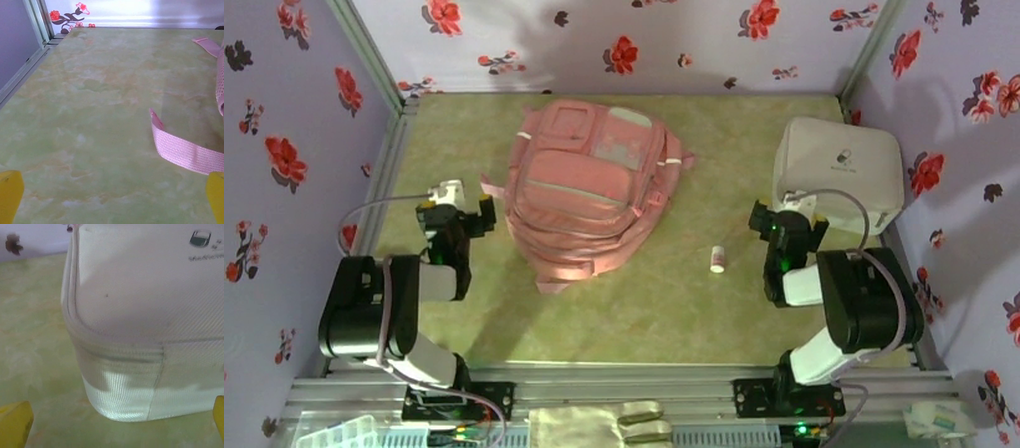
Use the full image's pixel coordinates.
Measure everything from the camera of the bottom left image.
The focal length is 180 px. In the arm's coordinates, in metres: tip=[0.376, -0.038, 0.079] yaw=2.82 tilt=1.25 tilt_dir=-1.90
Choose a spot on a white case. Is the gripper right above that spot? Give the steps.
White case: at (155, 318)
Spot straight below the gripper: (121, 446)
Error right in the image ≈ 0.019 m
Error up in the image ≈ 0.039 m
Image right, in the arm's axes = (cos(yaw), sin(yaw)) = (cos(2.82), sin(2.82)) = (-0.949, 0.316)
Image up, in the arm's axes = (-sin(yaw), cos(yaw)) = (-0.316, -0.949)
Move = error right × image right + error up × image up = 0.019 × (-0.949, 0.316) + 0.039 × (-0.316, -0.949) = (-0.030, -0.031) m
New position = tip + move = (0.376, -0.038) + (-0.030, -0.031) = (0.346, -0.069) m
Length of the move = √((-0.030)² + (-0.031)²) = 0.043 m
Lined up (within 0.02 m)? 0.043 ≥ 0.02, so no
